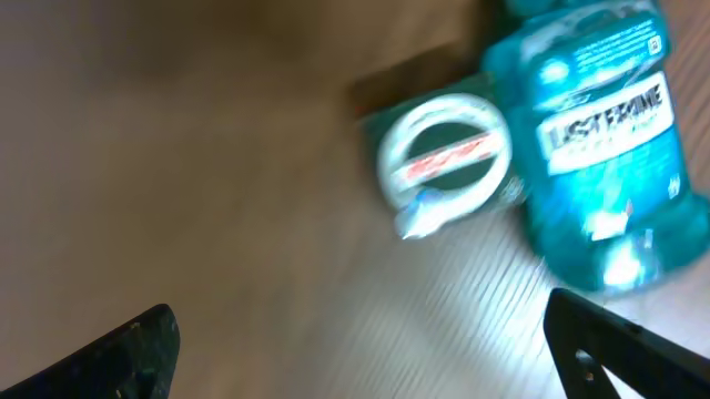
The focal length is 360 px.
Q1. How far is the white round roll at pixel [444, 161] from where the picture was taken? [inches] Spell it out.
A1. seven inches

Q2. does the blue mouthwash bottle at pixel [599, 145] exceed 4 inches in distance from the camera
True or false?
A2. true

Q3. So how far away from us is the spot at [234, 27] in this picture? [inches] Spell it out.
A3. seven inches

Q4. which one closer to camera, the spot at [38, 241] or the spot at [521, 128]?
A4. the spot at [521, 128]

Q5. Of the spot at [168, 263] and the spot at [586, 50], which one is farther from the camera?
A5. the spot at [168, 263]

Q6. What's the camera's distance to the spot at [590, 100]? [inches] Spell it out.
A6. six inches

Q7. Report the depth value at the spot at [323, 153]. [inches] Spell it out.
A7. eight inches

